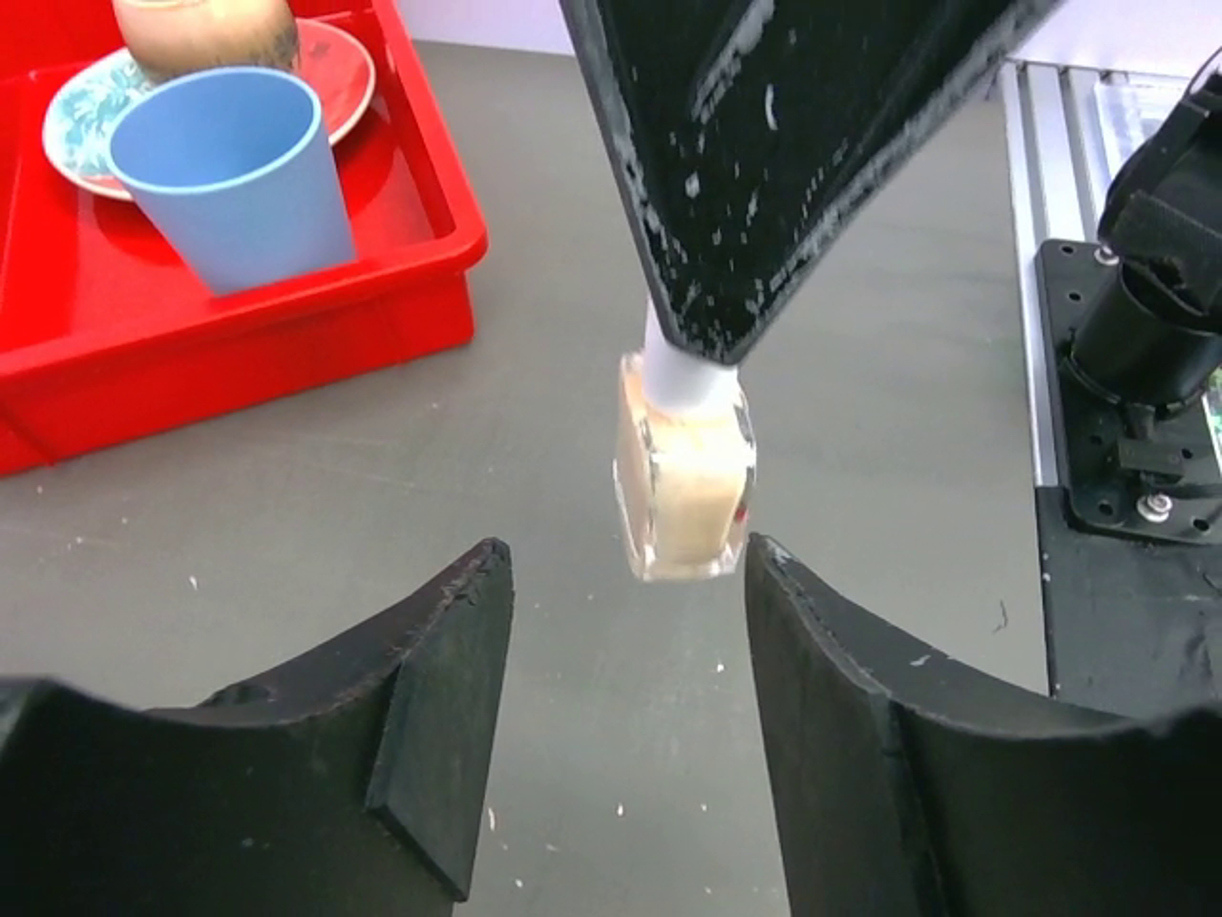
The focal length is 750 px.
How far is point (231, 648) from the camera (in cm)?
32.0
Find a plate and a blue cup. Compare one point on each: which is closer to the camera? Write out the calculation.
Plate: at (337, 65), depth ≈ 53.7 cm
Blue cup: at (222, 157), depth ≈ 35.0 cm
Comparison: 35.0 < 53.7
Closer to the camera: blue cup
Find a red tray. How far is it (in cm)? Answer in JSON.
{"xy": [121, 352], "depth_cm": 31.8}
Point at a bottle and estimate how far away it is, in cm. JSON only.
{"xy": [684, 449], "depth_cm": 12.2}
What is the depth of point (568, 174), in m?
0.500
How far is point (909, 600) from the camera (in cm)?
32.7
